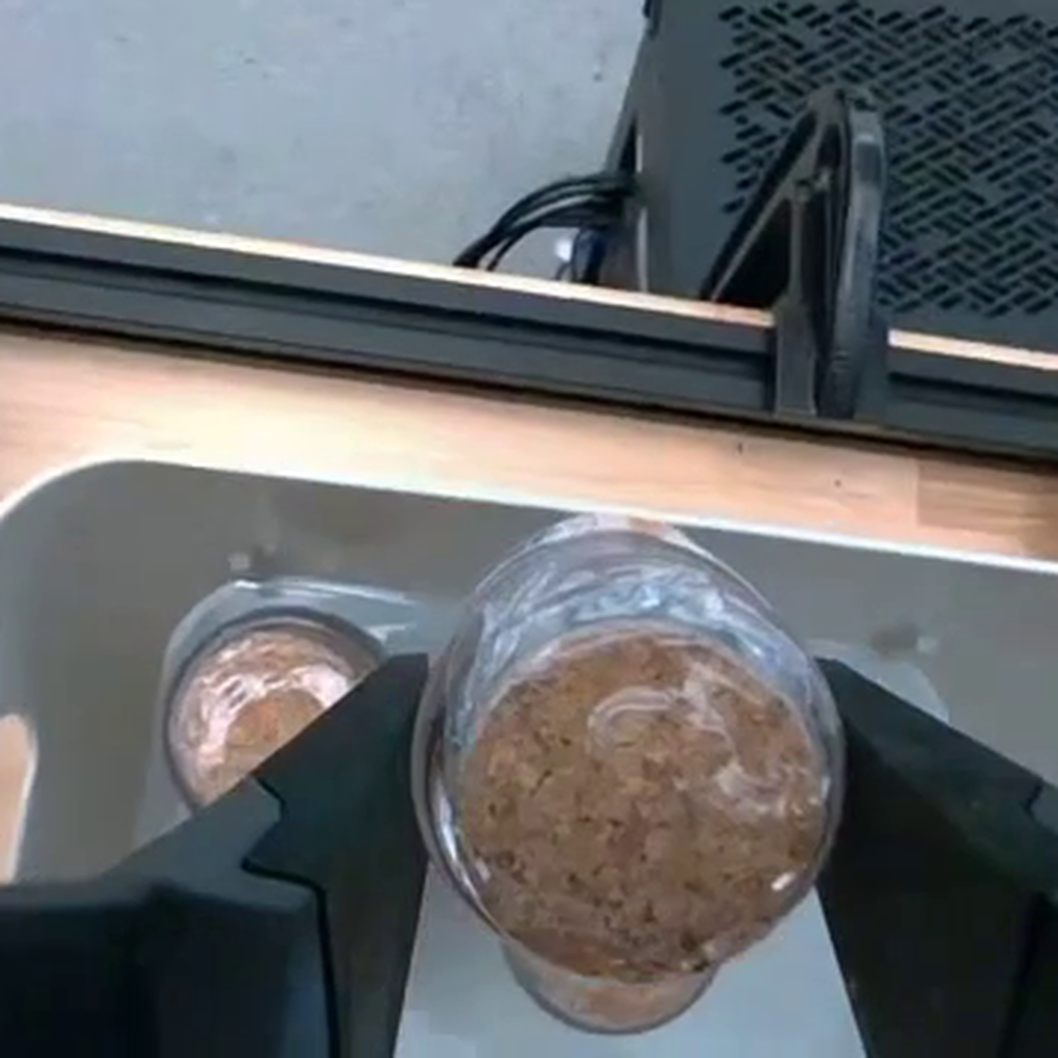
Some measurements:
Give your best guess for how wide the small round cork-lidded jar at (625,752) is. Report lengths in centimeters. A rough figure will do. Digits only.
4
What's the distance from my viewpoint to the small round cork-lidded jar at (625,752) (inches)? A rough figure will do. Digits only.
3
